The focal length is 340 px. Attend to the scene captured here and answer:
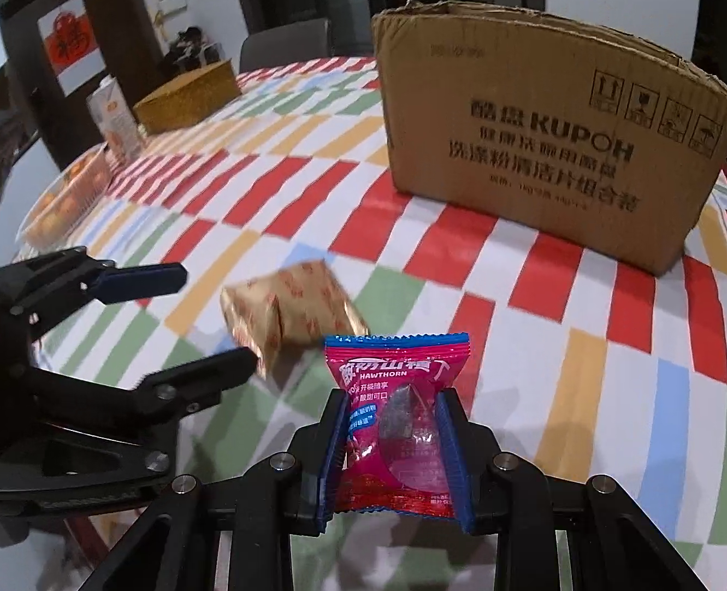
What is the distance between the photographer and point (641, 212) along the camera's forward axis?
0.508 ft

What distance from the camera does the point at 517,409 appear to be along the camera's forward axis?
0.156m

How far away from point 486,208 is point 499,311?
0.088 metres

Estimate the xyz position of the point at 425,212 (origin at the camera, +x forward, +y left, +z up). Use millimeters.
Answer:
(256, -48, 65)

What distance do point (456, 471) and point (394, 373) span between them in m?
0.043

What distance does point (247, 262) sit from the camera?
260 mm

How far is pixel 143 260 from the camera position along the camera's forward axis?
30.3 centimetres

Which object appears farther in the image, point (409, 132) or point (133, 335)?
point (133, 335)

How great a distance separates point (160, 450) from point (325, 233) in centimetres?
20.8

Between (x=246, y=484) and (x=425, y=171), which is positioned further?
(x=425, y=171)

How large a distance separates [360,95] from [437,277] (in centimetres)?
37.6

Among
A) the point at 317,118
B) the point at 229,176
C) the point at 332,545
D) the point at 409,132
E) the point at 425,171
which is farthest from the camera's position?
the point at 317,118

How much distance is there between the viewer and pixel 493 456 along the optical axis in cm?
7.3

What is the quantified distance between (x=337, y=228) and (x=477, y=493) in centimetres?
22.7

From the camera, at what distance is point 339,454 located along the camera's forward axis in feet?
0.288

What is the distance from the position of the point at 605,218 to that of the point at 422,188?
14.1 cm

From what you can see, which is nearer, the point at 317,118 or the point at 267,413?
the point at 267,413

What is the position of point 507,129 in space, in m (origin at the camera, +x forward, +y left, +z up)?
(0.175, -0.086, 0.103)

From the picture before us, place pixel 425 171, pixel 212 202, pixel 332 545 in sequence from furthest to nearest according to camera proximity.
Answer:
1. pixel 212 202
2. pixel 425 171
3. pixel 332 545

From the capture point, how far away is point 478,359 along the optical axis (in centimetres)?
17.7

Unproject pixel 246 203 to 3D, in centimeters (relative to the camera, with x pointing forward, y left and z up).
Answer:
(31.5, 11.8, 9.2)

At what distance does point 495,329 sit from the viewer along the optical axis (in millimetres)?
186

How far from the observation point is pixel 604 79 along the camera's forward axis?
11.3 cm
